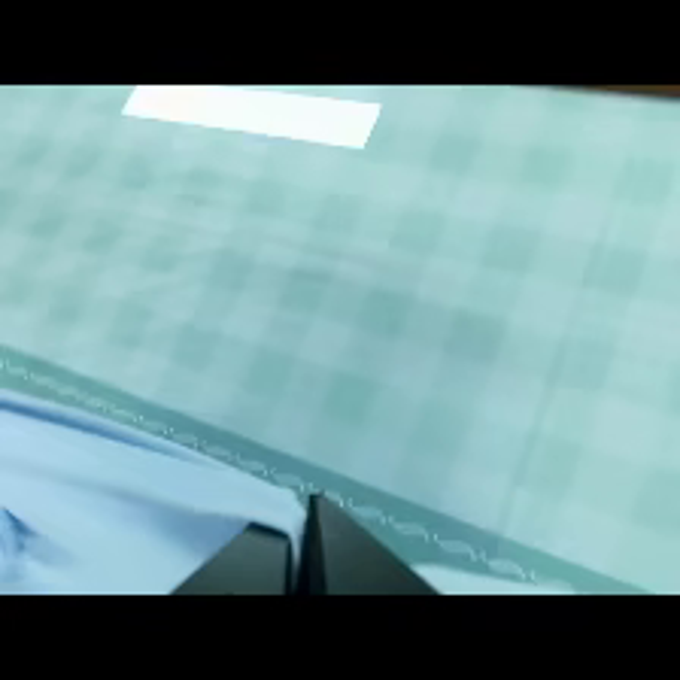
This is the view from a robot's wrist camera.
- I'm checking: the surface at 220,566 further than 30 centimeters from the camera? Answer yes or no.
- No.
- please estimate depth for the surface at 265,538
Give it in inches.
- 6.3 inches.
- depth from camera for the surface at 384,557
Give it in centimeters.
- 14.9 centimeters.
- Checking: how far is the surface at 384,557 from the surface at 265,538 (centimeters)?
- 2.8 centimeters.
